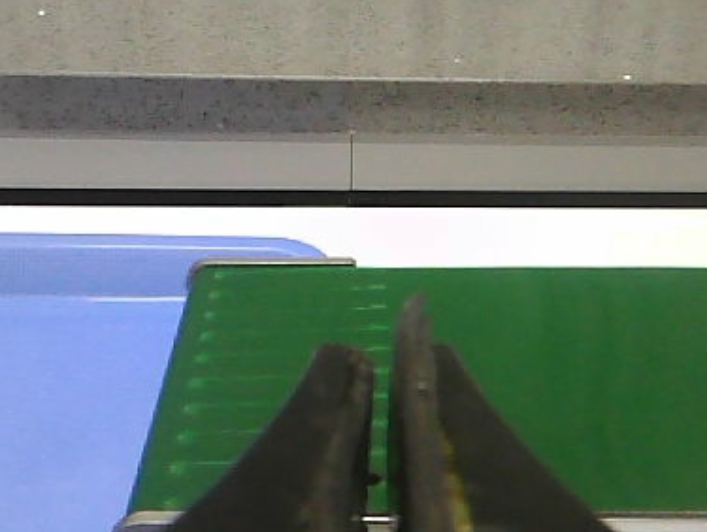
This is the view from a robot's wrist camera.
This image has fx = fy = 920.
Measure the spot at (227, 253) to the spot at (677, 197), straight line. Report lengths in inches.
12.3

From where this photo was taken, how far away is the spot at (227, 253)? Report lengths in inches.
20.7

Tell me how far it is between the spot at (704, 346) and the spot at (197, 342). Report lengths in inches.
8.5

I want the one farther from the camera, the spot at (438, 144) or the spot at (704, 346).
spot at (438, 144)

Is distance camera to the spot at (197, 342) smaller than 8 inches?
no

Need depth of the spot at (283, 365) from the camera. Report lengths in inches.
15.4

From the camera, how far is the spot at (40, 236)? Report lengths in inches.
21.1

What's the camera's distance to the spot at (677, 197)? Report lengths in inches.
24.7

